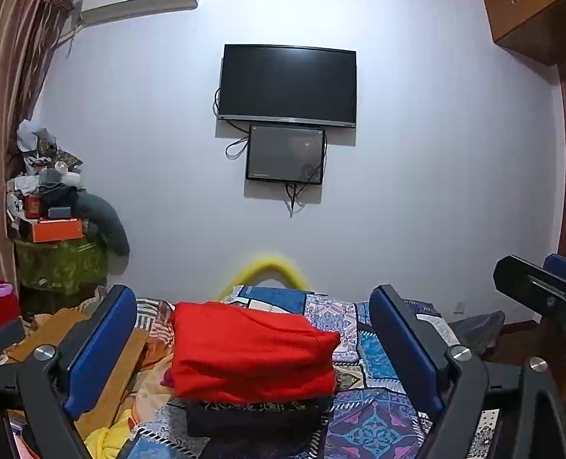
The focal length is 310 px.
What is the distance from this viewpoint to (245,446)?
0.424 m

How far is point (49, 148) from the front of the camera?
1373mm

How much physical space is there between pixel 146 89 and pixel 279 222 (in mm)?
1044

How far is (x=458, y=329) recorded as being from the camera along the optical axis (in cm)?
148.8

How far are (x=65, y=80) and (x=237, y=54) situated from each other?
1132mm

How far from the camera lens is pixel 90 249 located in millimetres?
1386

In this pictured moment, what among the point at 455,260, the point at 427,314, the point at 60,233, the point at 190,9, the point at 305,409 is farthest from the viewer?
the point at 455,260

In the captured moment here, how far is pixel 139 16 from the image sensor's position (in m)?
1.380

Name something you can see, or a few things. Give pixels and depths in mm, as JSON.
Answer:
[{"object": "patchwork bedspread", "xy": [357, 429], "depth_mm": 450}, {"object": "folded dark garment", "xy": [252, 416], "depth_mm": 415}, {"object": "folded red garment", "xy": [252, 358], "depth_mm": 392}, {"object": "yellow cloth", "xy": [111, 439], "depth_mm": 375}]

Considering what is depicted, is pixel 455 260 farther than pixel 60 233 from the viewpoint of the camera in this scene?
Yes

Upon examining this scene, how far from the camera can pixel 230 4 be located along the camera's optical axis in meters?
1.393

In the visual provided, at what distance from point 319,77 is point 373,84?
1.046 feet

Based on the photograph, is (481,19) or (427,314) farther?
(481,19)

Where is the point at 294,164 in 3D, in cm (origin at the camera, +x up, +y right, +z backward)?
(31.8, 5.6, -149.0)

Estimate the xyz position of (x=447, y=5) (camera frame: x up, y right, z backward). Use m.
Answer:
(1.405, 1.124, -1.402)

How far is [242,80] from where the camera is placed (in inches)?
55.62

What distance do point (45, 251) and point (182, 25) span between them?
4.704 feet

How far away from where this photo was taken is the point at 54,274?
119.0 centimetres
